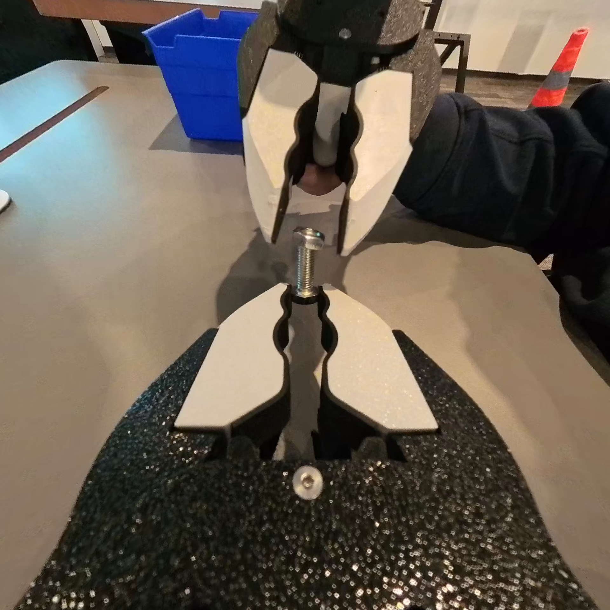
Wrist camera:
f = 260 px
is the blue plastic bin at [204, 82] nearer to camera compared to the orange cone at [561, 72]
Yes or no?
Yes.
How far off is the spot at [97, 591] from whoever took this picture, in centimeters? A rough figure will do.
About 4 cm from the camera.
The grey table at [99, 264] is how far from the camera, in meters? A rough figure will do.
Close to 0.22 m.
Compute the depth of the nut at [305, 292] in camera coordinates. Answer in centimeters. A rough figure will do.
Its depth is about 12 cm.
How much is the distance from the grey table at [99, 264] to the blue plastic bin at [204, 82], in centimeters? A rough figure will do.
They're about 25 cm apart.
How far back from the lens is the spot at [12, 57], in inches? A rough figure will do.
The spot at [12, 57] sits about 34 in away.
